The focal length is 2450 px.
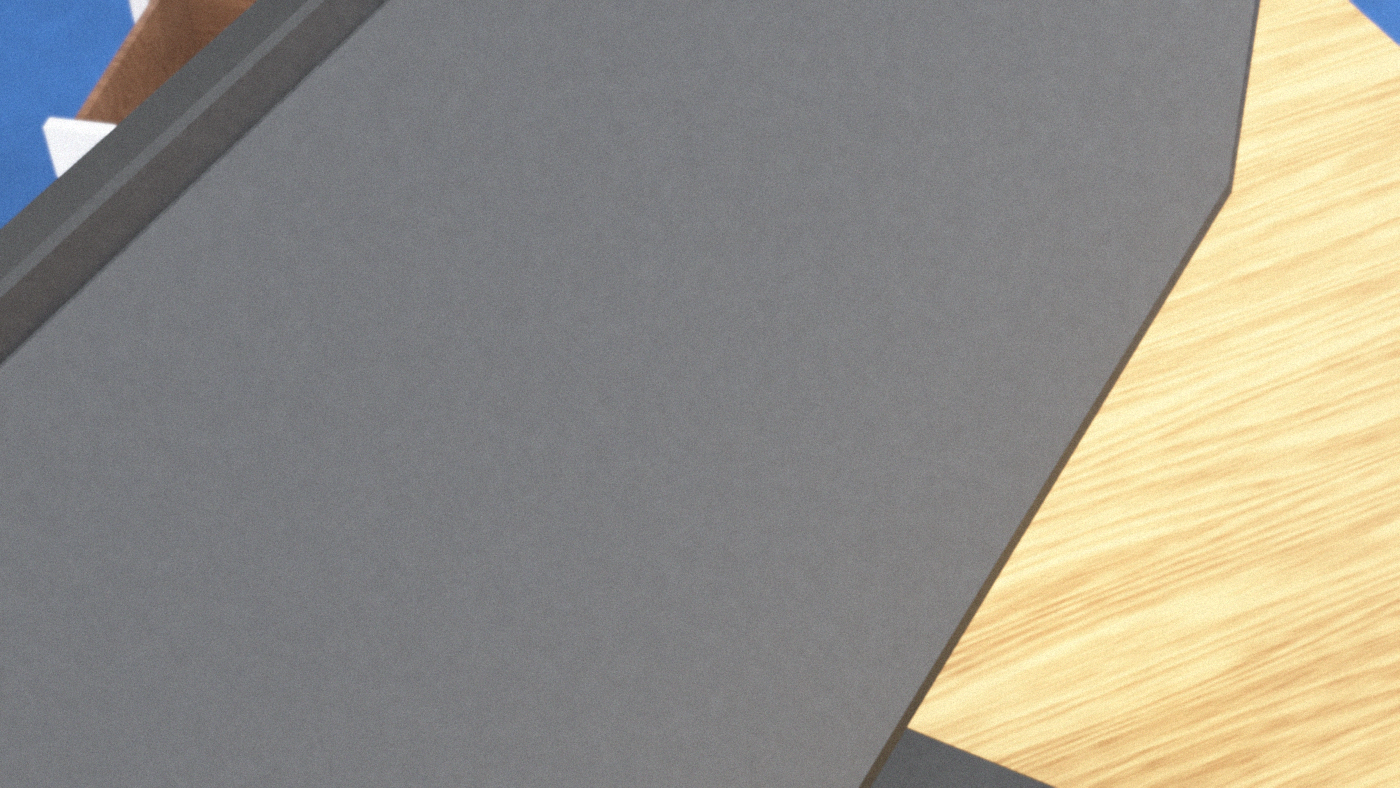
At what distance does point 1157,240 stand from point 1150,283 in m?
0.017

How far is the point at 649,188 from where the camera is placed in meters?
0.425

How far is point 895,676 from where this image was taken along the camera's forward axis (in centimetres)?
67.0

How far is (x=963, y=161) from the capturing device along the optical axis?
577 millimetres

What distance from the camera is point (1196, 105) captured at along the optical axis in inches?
30.30

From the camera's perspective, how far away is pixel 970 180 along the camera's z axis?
0.586 m

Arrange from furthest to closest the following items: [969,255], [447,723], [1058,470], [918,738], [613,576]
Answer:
[918,738], [1058,470], [969,255], [613,576], [447,723]

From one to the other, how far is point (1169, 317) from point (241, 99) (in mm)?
709

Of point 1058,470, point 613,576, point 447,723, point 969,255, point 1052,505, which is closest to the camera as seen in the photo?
point 447,723

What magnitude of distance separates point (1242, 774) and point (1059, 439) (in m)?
0.147

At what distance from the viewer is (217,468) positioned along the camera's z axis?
0.330m

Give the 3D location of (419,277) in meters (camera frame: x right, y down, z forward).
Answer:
(-0.041, -0.017, 0.362)

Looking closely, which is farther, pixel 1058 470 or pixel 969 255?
pixel 1058 470

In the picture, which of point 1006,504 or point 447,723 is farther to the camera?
point 1006,504

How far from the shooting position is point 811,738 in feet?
2.026

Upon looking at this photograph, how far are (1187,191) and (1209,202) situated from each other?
0.125 feet

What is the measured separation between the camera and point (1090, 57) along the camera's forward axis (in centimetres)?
64.5

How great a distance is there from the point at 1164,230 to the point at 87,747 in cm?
52.6

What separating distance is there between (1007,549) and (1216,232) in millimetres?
317

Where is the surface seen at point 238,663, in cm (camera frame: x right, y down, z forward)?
(-6.6, 3.9, 35.2)

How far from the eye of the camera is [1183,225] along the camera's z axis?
0.808 m

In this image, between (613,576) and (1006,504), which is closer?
(613,576)

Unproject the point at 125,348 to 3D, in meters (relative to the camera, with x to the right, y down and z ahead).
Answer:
(-0.071, -0.006, 0.302)
